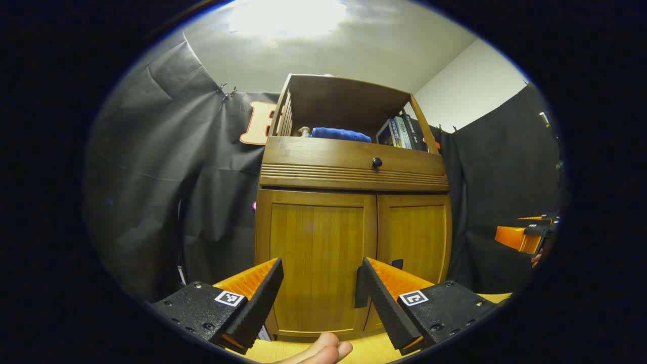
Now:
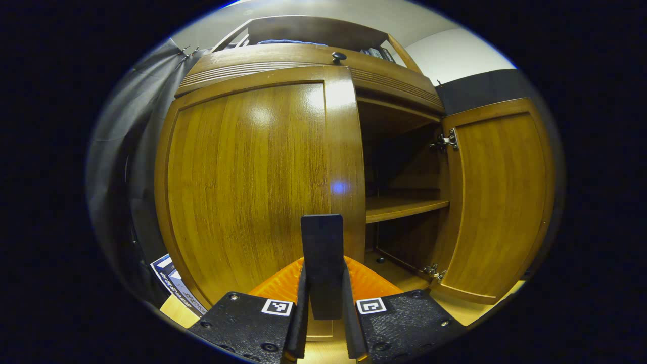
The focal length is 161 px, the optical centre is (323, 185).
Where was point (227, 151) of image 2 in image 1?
[319, 234]
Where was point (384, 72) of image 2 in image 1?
[407, 166]
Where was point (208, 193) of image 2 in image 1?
[306, 255]
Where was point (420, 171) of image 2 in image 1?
hidden
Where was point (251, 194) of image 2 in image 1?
[333, 256]
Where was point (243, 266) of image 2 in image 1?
[320, 292]
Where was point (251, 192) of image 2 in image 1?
[333, 255]
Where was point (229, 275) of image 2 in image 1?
[308, 298]
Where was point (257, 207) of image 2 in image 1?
[336, 262]
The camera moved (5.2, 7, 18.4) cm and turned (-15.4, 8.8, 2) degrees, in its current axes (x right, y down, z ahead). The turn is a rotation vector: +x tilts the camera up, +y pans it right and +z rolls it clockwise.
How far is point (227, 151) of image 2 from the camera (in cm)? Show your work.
Match in image 1: (319, 234)
Lens distortion: too large to triangulate
Estimated depth ≈ 15.7 cm
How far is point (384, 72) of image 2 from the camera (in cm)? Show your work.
Match in image 1: (407, 166)
Lens distortion: too large to triangulate
Estimated depth ≈ 21.1 cm
